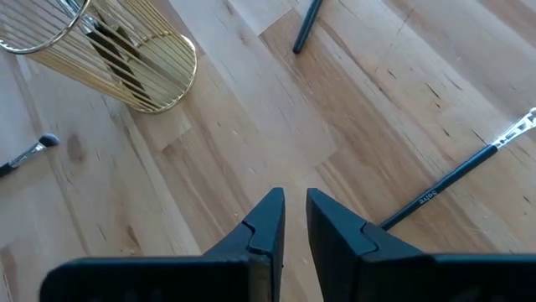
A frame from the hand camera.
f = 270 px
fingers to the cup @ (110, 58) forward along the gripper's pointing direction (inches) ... 3.6
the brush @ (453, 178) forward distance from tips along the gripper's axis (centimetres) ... 5.9
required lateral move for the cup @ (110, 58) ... left
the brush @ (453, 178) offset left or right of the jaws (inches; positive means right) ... +4.1
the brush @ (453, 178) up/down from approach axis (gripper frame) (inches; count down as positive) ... +0.8
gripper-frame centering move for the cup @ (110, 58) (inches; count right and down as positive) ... [-4.6, -2.0]
